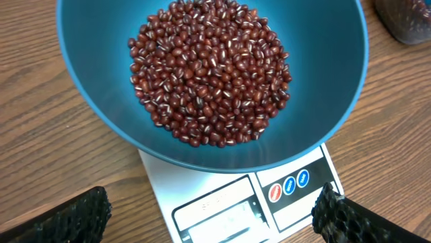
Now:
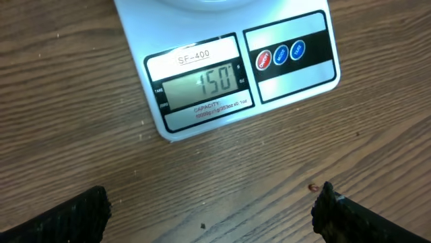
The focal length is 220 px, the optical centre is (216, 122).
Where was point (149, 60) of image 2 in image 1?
[176, 212]
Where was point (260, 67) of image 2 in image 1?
[273, 199]
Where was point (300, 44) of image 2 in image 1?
[304, 173]
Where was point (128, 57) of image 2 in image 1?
[153, 201]
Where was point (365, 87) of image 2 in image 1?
[366, 194]
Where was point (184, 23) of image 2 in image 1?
[204, 174]
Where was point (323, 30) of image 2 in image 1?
[321, 157]
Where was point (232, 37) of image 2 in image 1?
[246, 178]
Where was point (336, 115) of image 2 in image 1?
hidden
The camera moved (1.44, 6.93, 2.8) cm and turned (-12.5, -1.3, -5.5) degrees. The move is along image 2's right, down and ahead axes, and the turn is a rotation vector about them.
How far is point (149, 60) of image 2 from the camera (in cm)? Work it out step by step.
Match in image 1: (176, 212)
Lens distortion: small
Without the rotation = (176, 212) rotated by (12.5, 1.3, 5.5) degrees = (178, 156)
Shift in y = 156 − 60 = 96 px
Pixels from centre = 156 − 122 = 34 px
Depth = (focal length × move down − pixels from centre × move ahead) / shift = (220 × 6.93 − 34 × 2.8) / 96 = (1524.6 − 95.2) / 96 = 1429.4 / 96 = 14.9 cm
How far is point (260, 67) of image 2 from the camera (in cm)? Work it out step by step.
Match in image 1: (273, 199)
Lens distortion: small
Without the rotation = (273, 199) rotated by (12.5, 1.3, 5.5) degrees = (270, 154)
Shift in y = 154 − 67 = 87 px
Pixels from centre = 154 − 122 = 32 px
Depth = (focal length × move down − pixels from centre × move ahead) / shift = (220 × 6.93 − 32 × 2.8) / 87 = (1524.6 − 89.6) / 87 = 1435 / 87 = 16.5 cm
